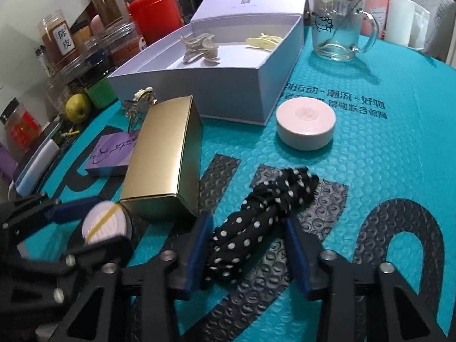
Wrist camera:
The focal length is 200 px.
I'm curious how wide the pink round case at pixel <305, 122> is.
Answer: Roughly 0.046 m.
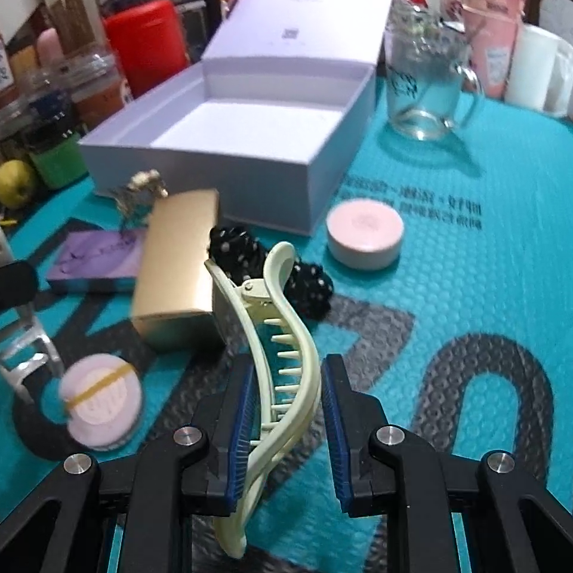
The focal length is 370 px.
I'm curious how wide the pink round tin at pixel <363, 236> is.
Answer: Roughly 0.048 m.
